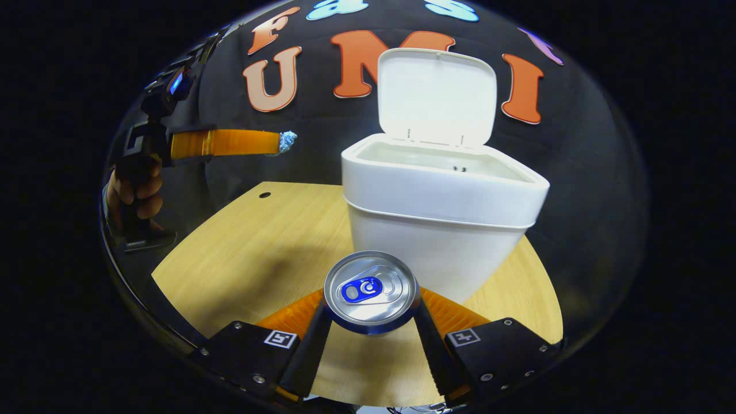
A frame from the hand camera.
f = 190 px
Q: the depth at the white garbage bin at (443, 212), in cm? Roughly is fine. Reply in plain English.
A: Along the camera's viewing axis, the white garbage bin at (443, 212) is 14 cm out.
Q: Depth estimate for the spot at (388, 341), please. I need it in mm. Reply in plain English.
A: The spot at (388, 341) has a depth from the camera of 238 mm.
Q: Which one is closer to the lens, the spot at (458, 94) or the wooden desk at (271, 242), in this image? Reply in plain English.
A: Looking at the spot at (458, 94) and the wooden desk at (271, 242), what sits nearer the lens is the spot at (458, 94).
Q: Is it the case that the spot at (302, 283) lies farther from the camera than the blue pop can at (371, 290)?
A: yes
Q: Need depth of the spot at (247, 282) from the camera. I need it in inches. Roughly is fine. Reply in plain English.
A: Measured from the camera, the spot at (247, 282) is 13 in away.
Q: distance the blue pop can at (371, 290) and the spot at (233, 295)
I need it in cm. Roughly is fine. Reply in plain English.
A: From the blue pop can at (371, 290) to the spot at (233, 295) it is 39 cm.
